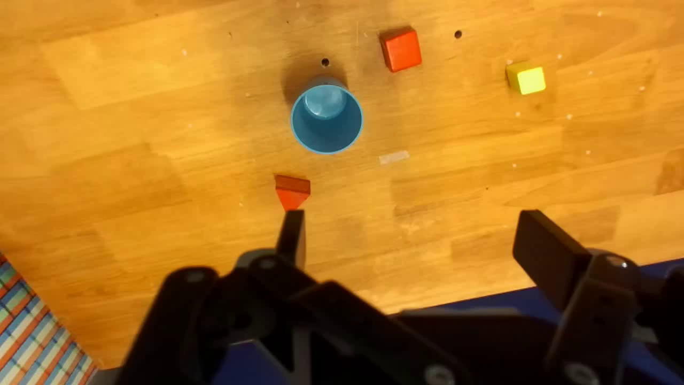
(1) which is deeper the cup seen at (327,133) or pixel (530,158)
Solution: pixel (530,158)
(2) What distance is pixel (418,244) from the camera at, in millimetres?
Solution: 648
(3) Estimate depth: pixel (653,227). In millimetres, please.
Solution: 660
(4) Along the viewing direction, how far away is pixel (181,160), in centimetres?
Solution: 55.2
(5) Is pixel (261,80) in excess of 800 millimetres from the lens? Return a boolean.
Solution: false
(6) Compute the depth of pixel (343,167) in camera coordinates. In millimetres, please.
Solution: 571
